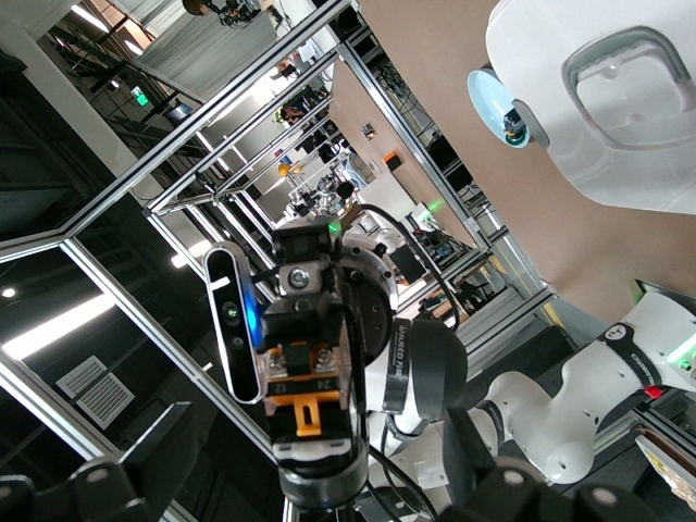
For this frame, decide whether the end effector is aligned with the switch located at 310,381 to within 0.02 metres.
yes
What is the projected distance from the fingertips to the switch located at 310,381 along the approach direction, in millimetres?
Counting only the direction the gripper points, the switch located at 310,381 is ahead of the jaw tips by 16 millimetres.
